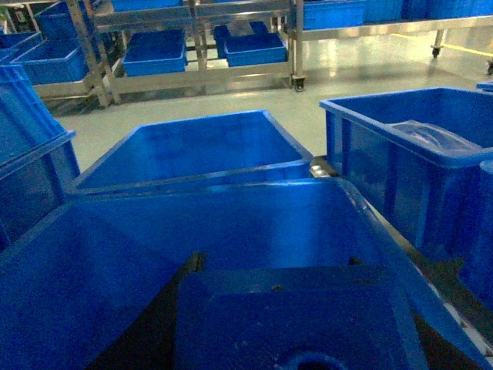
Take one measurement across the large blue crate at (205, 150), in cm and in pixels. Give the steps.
Actual span ≈ 34.5 cm
Edges: (98, 160), (298, 142)
Apparent span = sqrt((298 - 98)^2 + (160 - 142)^2) = 201 px
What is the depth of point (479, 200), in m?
0.359
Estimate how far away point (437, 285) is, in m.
0.427
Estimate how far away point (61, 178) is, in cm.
68.2
